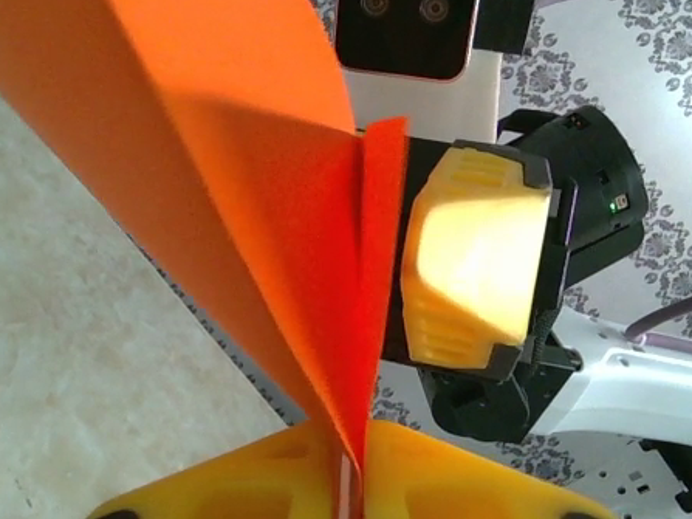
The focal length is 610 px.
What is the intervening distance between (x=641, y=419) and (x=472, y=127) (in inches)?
9.16

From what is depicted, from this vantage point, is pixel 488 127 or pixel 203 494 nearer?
pixel 203 494

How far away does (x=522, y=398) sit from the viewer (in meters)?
0.284

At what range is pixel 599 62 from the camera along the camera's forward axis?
1.763ft

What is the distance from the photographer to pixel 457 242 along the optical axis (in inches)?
4.47

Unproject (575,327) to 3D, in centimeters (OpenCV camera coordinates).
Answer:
(12.5, 3.7, 33.5)

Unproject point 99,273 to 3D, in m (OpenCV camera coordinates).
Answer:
(-0.247, 0.014, 0.611)

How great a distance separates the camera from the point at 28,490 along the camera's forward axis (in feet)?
1.347

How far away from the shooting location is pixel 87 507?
1.444 feet

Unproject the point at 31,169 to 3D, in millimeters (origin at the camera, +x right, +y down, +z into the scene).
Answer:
(-322, -92, 615)

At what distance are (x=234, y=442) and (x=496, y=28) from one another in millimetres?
547

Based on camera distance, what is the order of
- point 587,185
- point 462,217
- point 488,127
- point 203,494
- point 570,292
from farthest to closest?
point 570,292 > point 587,185 > point 488,127 > point 462,217 > point 203,494

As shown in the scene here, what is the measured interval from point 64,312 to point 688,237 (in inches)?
22.48

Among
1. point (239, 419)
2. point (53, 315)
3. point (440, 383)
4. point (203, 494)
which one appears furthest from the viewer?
point (239, 419)

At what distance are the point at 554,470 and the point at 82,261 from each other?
58.5 cm

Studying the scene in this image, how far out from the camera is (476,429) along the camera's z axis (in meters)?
0.290

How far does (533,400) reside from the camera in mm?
303

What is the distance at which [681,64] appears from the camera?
0.525 metres

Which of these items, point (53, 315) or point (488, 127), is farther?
point (53, 315)

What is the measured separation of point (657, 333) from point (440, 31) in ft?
0.858

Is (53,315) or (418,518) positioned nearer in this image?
(418,518)

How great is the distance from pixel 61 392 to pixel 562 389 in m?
0.377

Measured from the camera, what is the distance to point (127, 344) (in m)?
0.583
